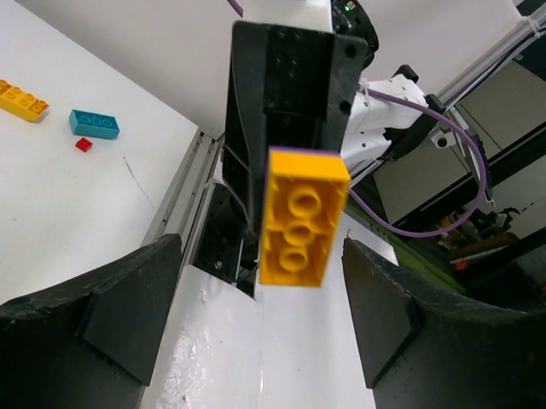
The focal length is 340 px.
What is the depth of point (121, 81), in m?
0.648
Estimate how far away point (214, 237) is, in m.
0.544
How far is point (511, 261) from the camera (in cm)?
369.6
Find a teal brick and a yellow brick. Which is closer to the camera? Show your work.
Teal brick: pixel (95, 123), depth ≈ 50.6 cm
Yellow brick: pixel (21, 97), depth ≈ 45.2 cm
Depths: 45.2 < 50.6
Closer to the camera: yellow brick
